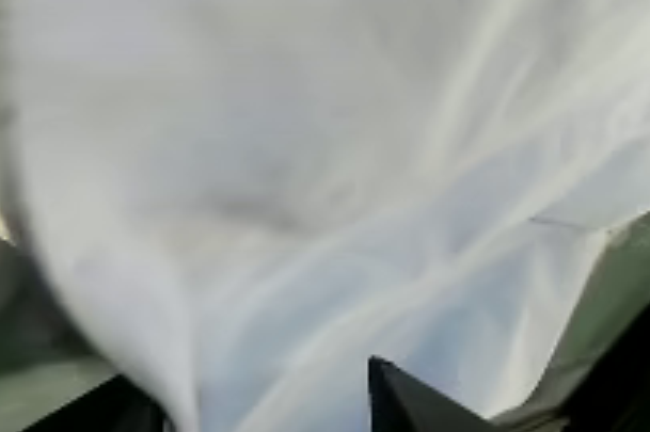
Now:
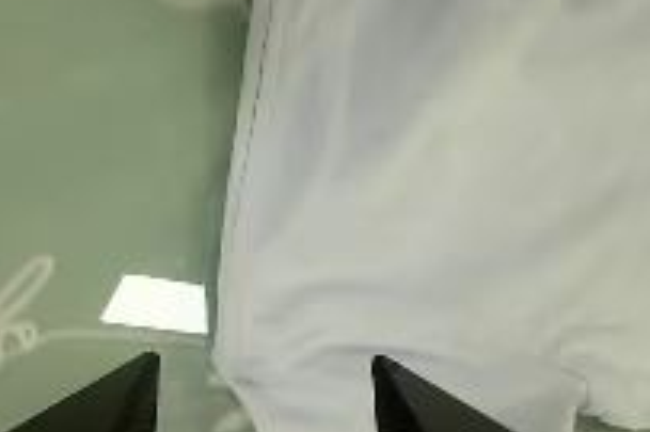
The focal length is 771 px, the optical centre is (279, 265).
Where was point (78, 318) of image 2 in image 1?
out of view
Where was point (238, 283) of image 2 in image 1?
out of view
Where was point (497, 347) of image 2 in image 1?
[438, 82]
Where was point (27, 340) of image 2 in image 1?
out of view
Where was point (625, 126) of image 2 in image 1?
out of view
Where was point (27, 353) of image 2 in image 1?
out of view
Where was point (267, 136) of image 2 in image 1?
out of view
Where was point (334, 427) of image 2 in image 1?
[112, 236]
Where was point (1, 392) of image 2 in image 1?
out of view
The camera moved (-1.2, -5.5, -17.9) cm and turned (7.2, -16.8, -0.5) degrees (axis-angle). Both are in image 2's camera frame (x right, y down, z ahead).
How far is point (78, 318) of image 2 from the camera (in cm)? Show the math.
Same point in image 1: out of view, so can't triangulate
Depth by eye ≈ 23.3 cm
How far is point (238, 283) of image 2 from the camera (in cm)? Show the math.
Same point in image 1: out of view, so can't triangulate
Depth by eye ≈ 25.1 cm
